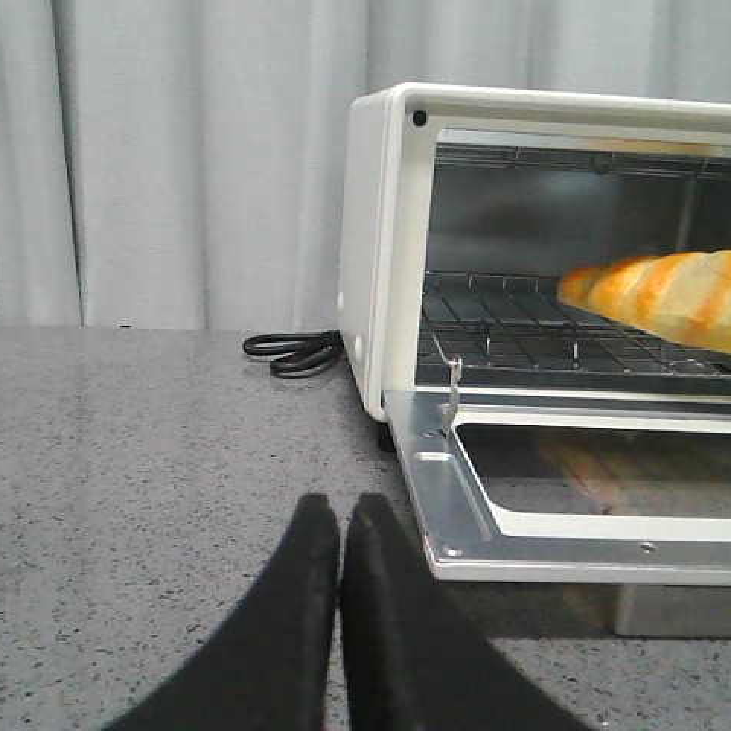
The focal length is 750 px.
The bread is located 353 mm from the end effector's fingertips.
